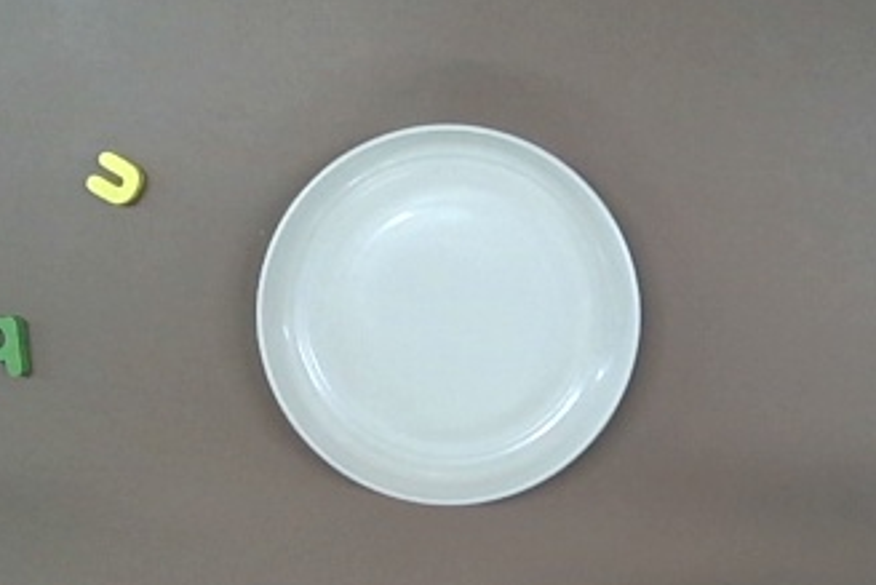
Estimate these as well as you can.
<question>What's the actual width across the beige plate at [452, 316]? Use a full sentence.</question>
<answer>The beige plate at [452, 316] is approximately 20.2cm in width.</answer>
